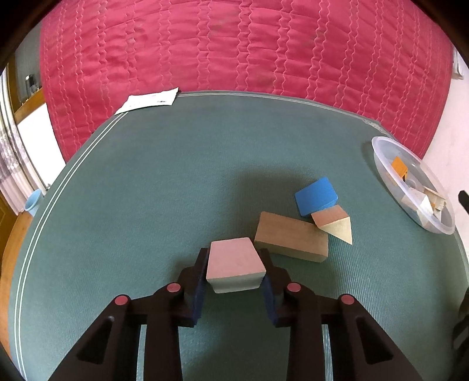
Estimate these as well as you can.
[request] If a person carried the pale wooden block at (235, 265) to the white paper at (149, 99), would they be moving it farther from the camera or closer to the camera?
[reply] farther
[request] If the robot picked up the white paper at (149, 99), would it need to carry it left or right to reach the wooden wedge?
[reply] right
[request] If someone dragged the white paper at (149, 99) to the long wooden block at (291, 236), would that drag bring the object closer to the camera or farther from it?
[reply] closer
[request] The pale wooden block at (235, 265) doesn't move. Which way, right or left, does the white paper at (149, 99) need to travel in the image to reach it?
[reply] right
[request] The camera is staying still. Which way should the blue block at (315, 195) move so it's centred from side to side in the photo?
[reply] left
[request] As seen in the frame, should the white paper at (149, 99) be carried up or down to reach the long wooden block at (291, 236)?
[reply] down
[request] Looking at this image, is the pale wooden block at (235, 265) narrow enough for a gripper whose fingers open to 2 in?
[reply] yes
